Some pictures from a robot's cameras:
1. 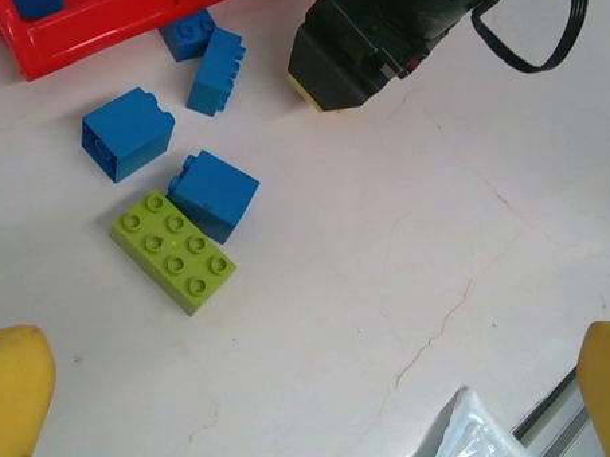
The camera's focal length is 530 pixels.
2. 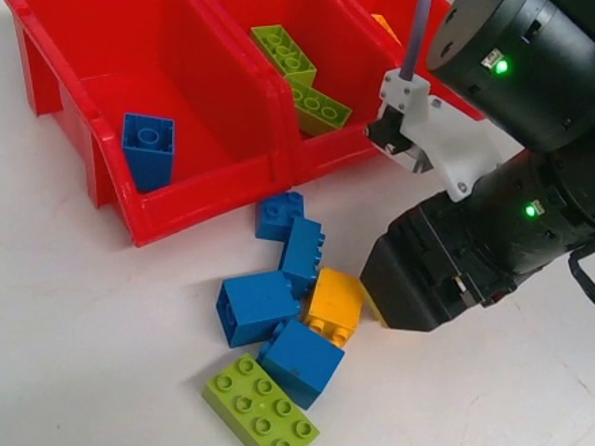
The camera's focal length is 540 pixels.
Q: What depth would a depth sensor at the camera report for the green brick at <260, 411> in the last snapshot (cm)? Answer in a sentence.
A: The camera sees the green brick at <260, 411> in the last snapshot at a depth of 29.5 centimetres.
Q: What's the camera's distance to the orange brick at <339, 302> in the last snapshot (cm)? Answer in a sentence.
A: Seen from the camera, the orange brick at <339, 302> in the last snapshot lies at a depth of 33.5 centimetres.
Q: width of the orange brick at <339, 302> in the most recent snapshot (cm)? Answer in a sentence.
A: The width across the orange brick at <339, 302> in the most recent snapshot works out to 3.4 centimetres.
